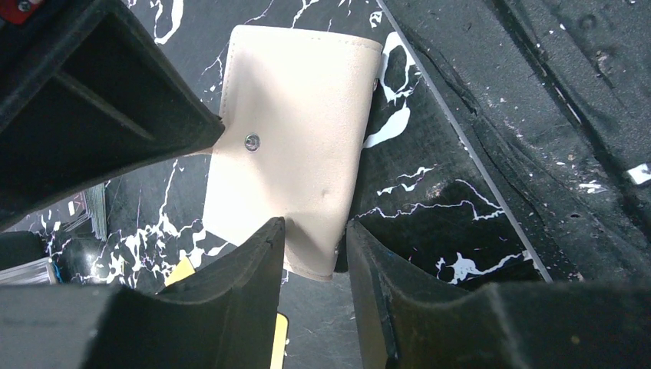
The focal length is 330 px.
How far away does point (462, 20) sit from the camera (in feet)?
0.432

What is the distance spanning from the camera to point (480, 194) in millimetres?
123

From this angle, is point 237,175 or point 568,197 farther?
point 237,175

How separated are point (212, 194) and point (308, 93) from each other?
73 mm

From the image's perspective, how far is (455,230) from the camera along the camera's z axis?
0.128 m

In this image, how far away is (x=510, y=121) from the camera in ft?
0.410

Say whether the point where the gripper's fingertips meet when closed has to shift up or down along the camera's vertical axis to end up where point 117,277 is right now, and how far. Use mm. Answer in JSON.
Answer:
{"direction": "down", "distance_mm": 57}

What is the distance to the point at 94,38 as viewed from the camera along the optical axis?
0.093 meters

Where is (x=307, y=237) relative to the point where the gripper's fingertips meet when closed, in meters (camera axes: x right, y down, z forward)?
(-0.003, 0.005, 0.001)

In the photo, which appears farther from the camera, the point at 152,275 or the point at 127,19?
the point at 152,275

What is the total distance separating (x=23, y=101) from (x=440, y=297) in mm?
107

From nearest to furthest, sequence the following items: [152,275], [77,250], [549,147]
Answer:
[549,147], [152,275], [77,250]

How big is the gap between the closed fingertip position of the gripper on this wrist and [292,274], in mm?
39

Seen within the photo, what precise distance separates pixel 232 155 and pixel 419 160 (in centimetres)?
8.8

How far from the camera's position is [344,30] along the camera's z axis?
0.151 metres

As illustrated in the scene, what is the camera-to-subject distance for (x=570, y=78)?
110 millimetres

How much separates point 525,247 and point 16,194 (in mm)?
162

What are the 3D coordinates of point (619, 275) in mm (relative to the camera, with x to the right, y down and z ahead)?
(101, 29, 110)

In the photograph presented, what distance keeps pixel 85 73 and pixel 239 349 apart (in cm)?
8.9

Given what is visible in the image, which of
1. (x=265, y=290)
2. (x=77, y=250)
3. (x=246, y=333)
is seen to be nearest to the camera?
(x=246, y=333)

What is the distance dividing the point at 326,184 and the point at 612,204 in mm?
101

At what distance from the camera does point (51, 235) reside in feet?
1.130

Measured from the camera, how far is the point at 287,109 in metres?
0.147

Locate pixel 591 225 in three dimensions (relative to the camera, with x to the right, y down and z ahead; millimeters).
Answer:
(93, 13, 113)

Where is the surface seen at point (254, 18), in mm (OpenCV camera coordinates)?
(-35, -92, 179)

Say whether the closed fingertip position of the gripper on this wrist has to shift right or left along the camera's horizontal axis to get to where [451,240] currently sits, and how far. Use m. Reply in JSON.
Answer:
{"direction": "right", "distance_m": 0.054}
